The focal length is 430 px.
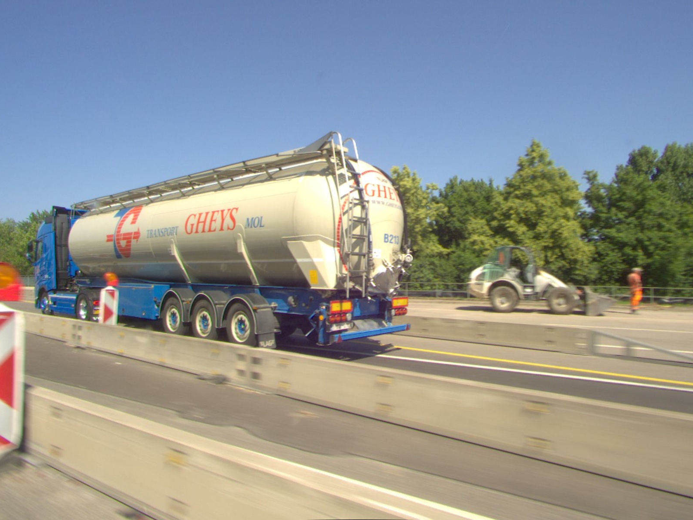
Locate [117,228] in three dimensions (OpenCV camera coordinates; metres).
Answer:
(-6.49, -0.87, 12.26)

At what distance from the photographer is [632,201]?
2894 centimetres

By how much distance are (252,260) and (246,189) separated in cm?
141

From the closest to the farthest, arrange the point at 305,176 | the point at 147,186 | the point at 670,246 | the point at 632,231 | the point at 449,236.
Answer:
the point at 305,176
the point at 147,186
the point at 670,246
the point at 632,231
the point at 449,236

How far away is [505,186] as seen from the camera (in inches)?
1179

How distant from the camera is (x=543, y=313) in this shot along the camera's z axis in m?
16.9

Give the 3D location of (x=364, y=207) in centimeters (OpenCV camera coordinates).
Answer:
(30, -81, 686)

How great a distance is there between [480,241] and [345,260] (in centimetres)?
2284

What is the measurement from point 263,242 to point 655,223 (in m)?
27.5

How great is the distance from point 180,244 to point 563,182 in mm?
26564

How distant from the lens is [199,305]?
9.56m

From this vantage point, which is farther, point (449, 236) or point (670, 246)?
point (449, 236)

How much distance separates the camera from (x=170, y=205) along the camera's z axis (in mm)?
10620

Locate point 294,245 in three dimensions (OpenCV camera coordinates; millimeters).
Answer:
(-935, -240, 7715)

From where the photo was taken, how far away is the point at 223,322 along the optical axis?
9038 millimetres

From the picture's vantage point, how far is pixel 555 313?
53.2 ft

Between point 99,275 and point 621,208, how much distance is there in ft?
98.3

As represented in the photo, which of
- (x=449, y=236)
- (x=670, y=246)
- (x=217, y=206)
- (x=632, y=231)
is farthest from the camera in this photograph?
(x=449, y=236)

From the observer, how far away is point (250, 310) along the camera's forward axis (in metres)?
8.33

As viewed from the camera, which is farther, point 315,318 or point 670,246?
point 670,246

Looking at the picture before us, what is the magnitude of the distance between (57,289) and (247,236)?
1103 centimetres

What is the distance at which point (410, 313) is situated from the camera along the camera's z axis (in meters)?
8.20

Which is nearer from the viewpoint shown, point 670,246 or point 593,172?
point 670,246
